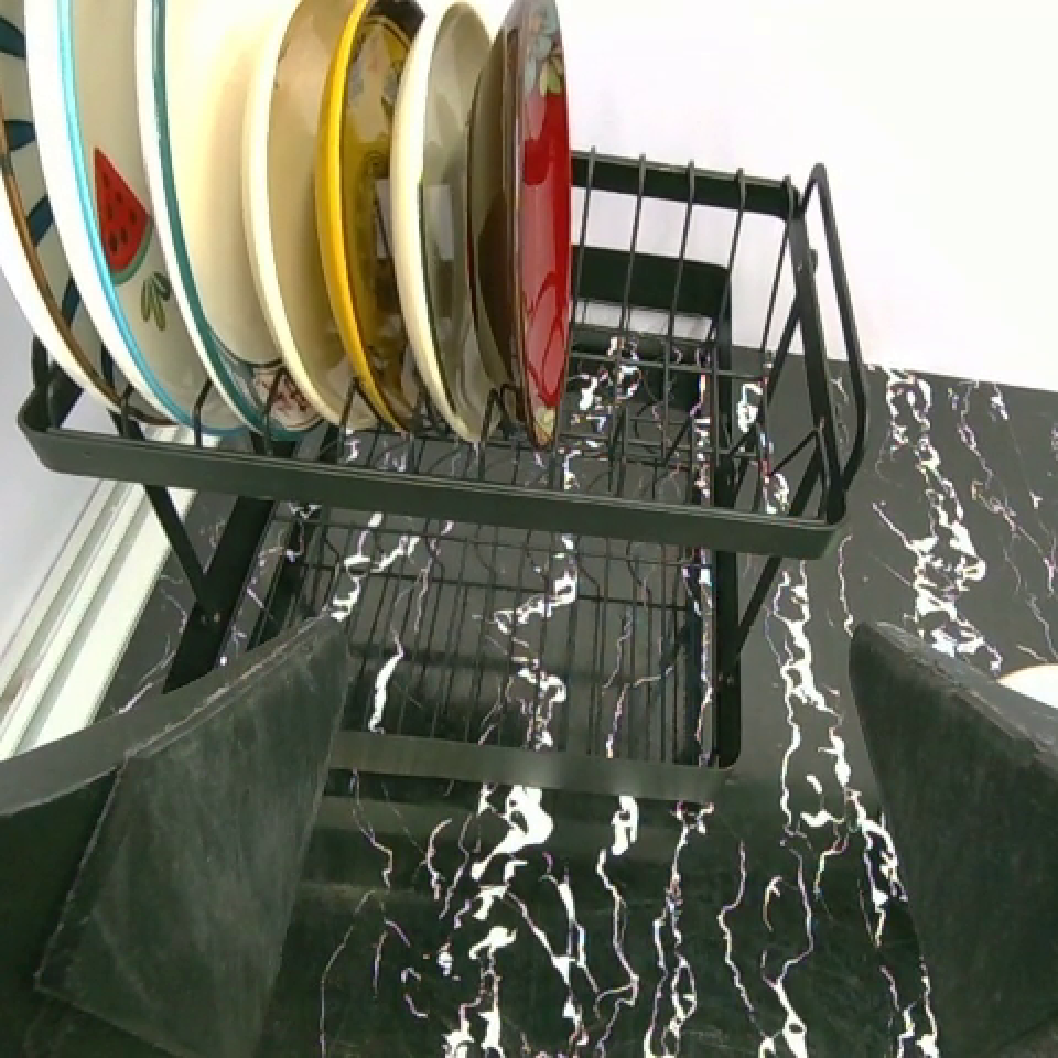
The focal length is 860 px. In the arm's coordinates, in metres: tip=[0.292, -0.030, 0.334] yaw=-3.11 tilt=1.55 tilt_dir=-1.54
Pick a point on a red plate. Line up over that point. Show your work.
Red plate: at (521, 170)
Where the gripper would land: (518, 1013)
Offset right in the picture: about -0.027 m
Offset up in the picture: about 0.160 m
Picture right, in the arm's axes = (cos(yaw), sin(yaw)) = (cos(-3.11), sin(-3.11)) = (-1.000, -0.032)
Picture up, in the arm's axes = (-sin(yaw), cos(yaw)) = (0.032, -1.000)
Move = offset right * picture right + offset up * picture up = -0.027 * (-1.000, -0.032) + 0.160 * (0.032, -1.000) = (0.032, -0.159) m
Goal = tip + move = (0.292, -0.030) + (0.032, -0.159) = (0.324, -0.189) m
Length of the move = sqrt(0.032^2 + (-0.159)^2) = 0.162 m
Lined up already (within 0.02 m)? 0.162 >= 0.02, so no
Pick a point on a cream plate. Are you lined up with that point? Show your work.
Cream plate: at (292, 65)
Where the gripper would land: (518, 1013)
Offset right in the picture: about -0.096 m
Offset up in the picture: about 0.183 m
Picture right, in the arm's axes = (cos(yaw), sin(yaw)) = (cos(-3.11), sin(-3.11)) = (-1.000, -0.032)
Picture up, in the arm's axes = (-sin(yaw), cos(yaw)) = (0.032, -1.000)
Move = offset right * picture right + offset up * picture up = -0.096 * (-1.000, -0.032) + 0.183 * (0.032, -1.000) = (0.102, -0.180) m
Goal = tip + move = (0.292, -0.030) + (0.102, -0.180) = (0.394, -0.210) m
Length of the move = sqrt(0.102^2 + (-0.180)^2) = 0.207 m
Lined up (within 0.02 m)? 0.207 >= 0.02, so no
